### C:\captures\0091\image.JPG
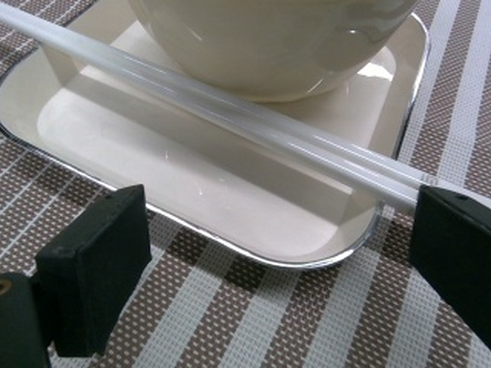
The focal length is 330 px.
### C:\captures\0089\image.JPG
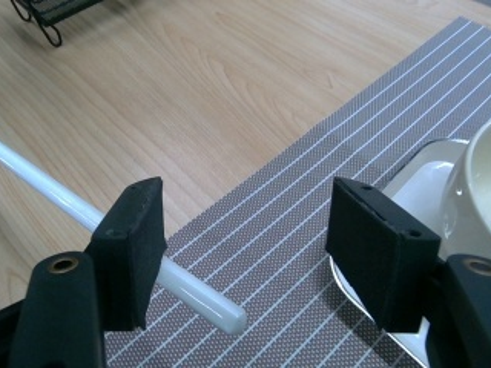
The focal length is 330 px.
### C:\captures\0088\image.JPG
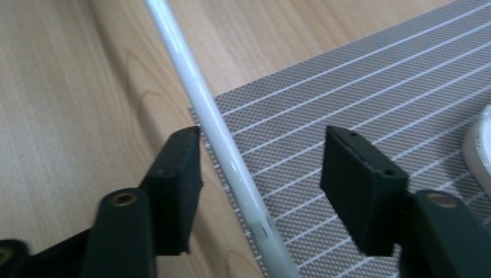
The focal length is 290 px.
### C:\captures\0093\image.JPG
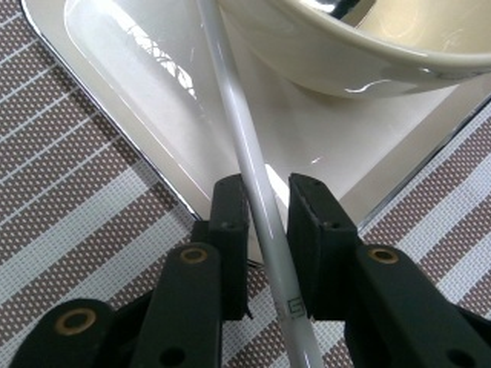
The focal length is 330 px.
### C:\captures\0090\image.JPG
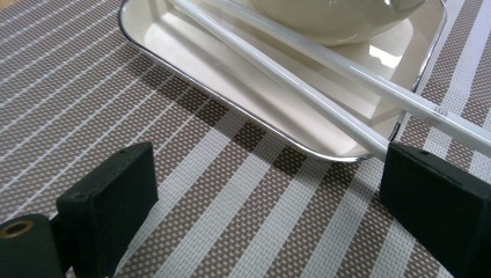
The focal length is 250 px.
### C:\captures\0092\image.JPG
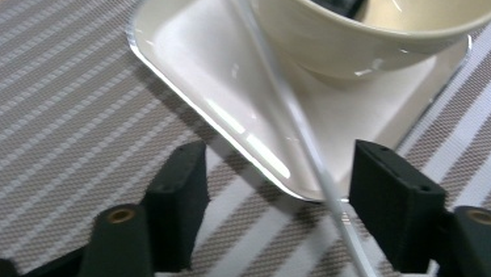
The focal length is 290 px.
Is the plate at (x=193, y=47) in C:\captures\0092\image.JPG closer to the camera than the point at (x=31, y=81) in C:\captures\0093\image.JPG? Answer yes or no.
no
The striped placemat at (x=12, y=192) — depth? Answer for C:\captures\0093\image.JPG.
11.8 centimeters
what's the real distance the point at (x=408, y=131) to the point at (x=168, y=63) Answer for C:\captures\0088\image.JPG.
14.9 centimeters
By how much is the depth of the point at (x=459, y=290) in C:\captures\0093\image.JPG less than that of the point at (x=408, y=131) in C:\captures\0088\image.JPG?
3.6 centimeters
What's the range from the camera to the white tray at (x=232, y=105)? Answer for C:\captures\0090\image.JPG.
10.8 centimeters
